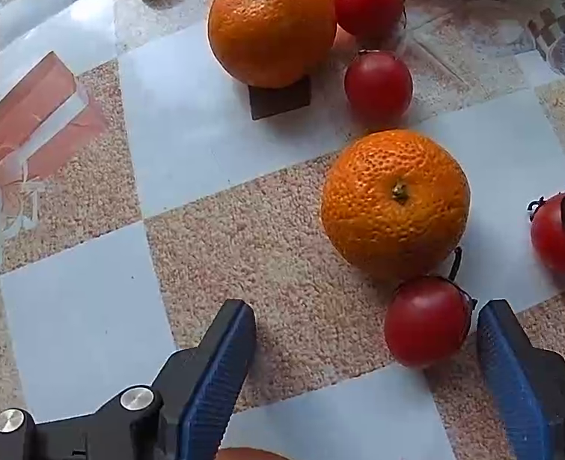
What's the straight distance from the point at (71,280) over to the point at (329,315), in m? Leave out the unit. 0.085
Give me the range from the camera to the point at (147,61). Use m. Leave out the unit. 0.153
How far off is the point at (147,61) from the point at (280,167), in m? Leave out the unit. 0.065
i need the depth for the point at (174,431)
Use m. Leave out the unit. 0.074
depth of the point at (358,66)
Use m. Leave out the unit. 0.122
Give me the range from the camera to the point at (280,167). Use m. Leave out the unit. 0.137
